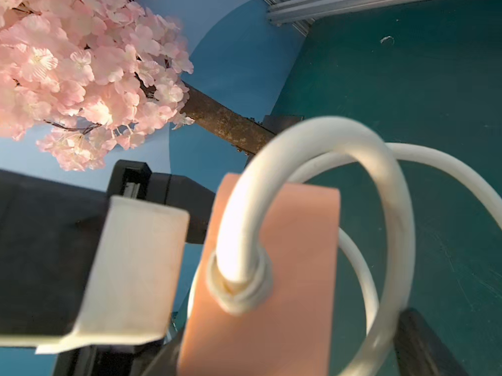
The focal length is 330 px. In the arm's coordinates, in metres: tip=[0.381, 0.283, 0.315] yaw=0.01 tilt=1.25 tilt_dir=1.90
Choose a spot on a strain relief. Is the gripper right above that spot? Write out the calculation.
Strain relief: at (239, 284)
Spot straight below the gripper: (298, 340)
Offset right in the image ≈ 0.013 m (as if seen from straight overhead; perspective puts the point's pixel left of the landing spot)
Offset up in the image ≈ 0.005 m
Image right, in the arm's axes = (cos(yaw), sin(yaw)) = (cos(0.01), sin(0.01)) = (1.000, 0.010)
Image up, in the arm's axes = (-sin(yaw), cos(yaw)) = (-0.010, 1.000)
Move = offset right × image right + offset up × image up = 0.013 × (1.000, 0.010) + 0.005 × (-0.010, 1.000) = (0.013, 0.005) m
Goal = tip + move = (0.381, 0.283) + (0.013, 0.005) = (0.394, 0.288) m
Length of the move = √(0.013² + 0.005²) = 0.014 m
Lined up (within 0.02 m)? 0.014 < 0.02, so yes
